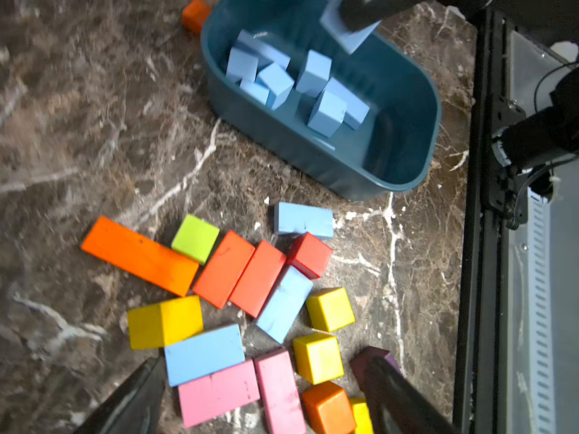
- the blue building block located at (293, 286) lateral offset relative to the gripper (inches): 1.2 right
- axial distance tip to the red block located at (308, 254) (inches): 5.3
- the red block located at (308, 254) lateral side vs the fingertips: right
- the blue building block located at (293, 286) depth along approach from the gripper tips (inches): 4.9
